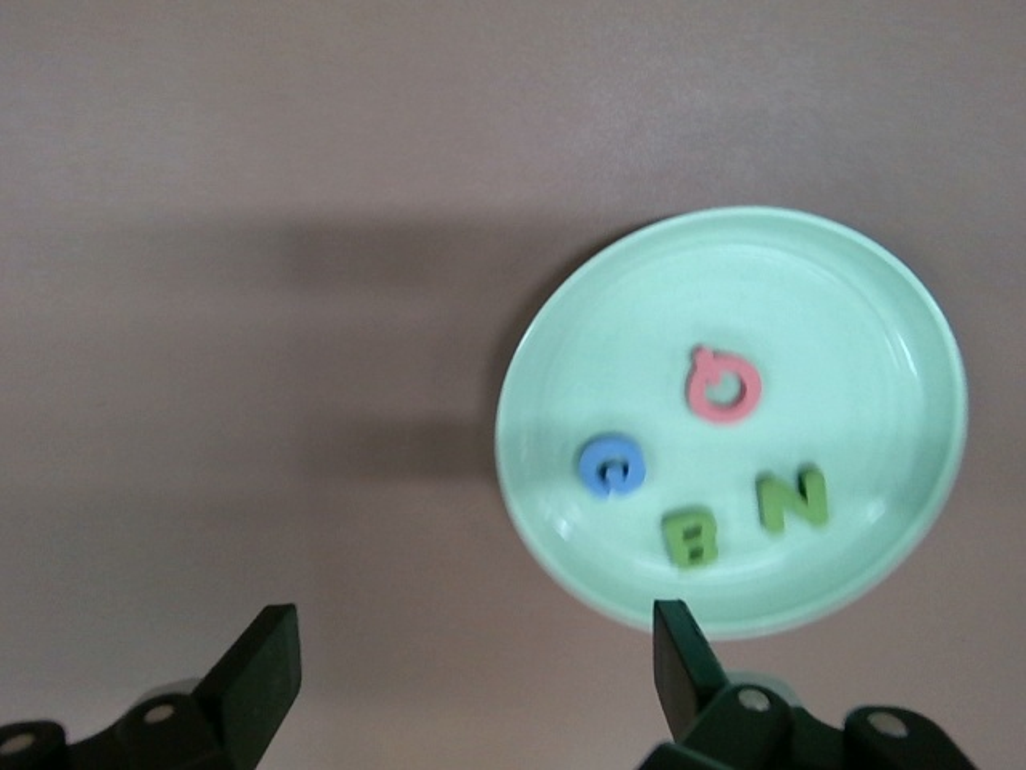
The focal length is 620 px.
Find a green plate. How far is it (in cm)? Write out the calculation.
Position in the image: (760, 493)
Edge pixels: (504, 389), (961, 453)
Apparent size = √((961 − 504)² + (453 − 389)²) = 461 px
Real size ≈ 19.5 cm
Distance from the camera = focal length × real size / apparent size = 620 × 19.5 / 461 = 26.2 cm
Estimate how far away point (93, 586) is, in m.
0.34
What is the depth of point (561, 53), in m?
0.25
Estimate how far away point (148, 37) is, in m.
0.25
